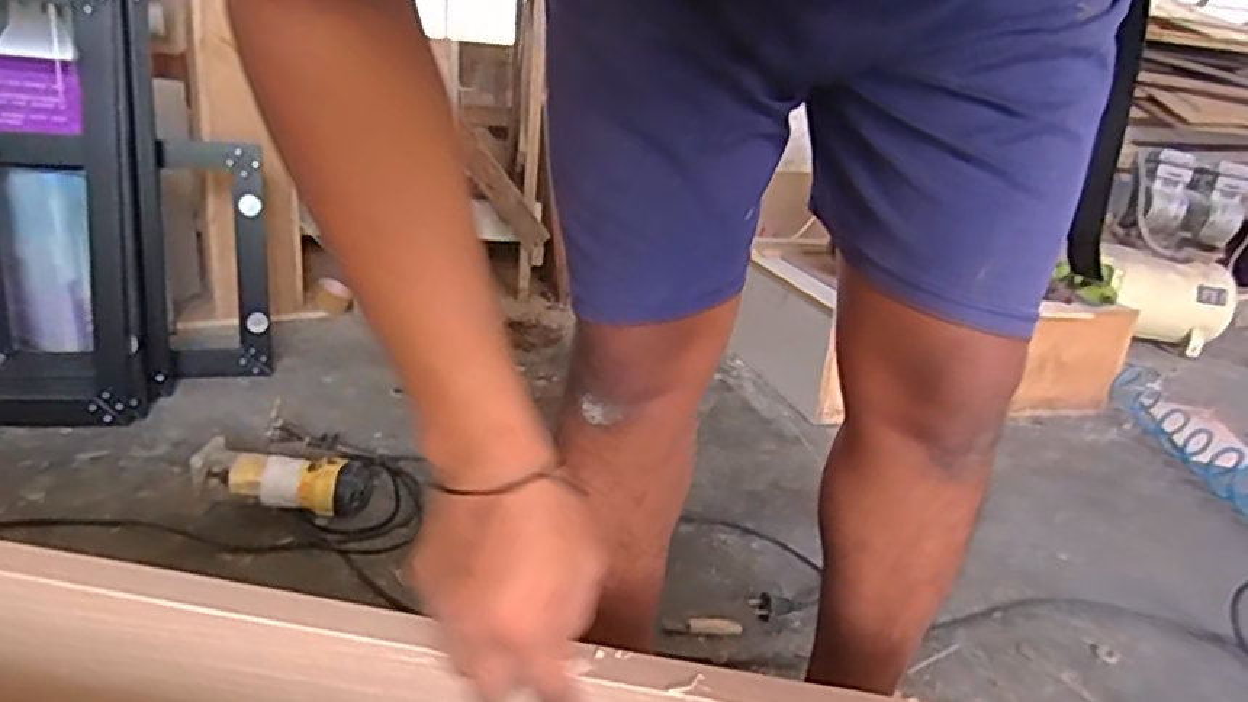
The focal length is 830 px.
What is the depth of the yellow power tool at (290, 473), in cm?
111.9
